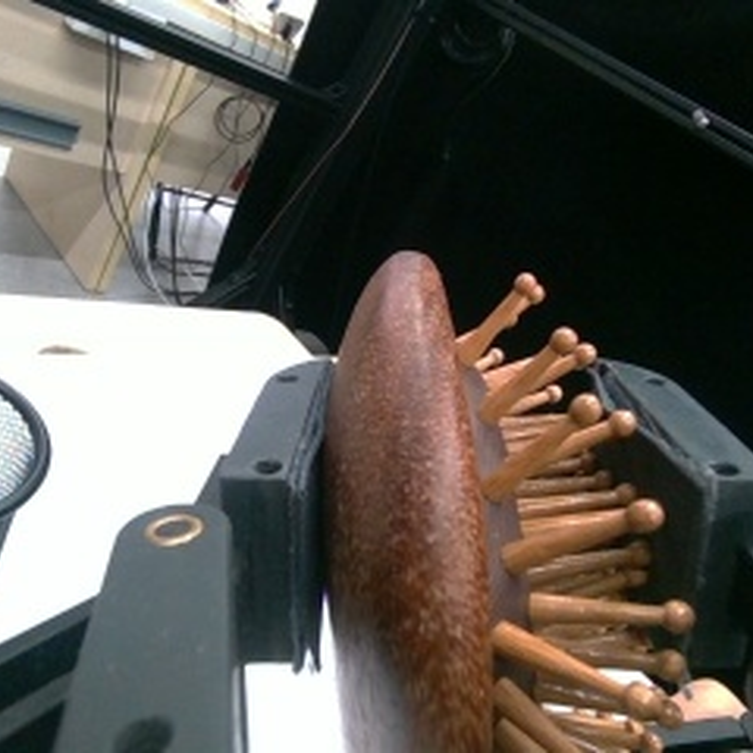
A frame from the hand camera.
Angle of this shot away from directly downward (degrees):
65
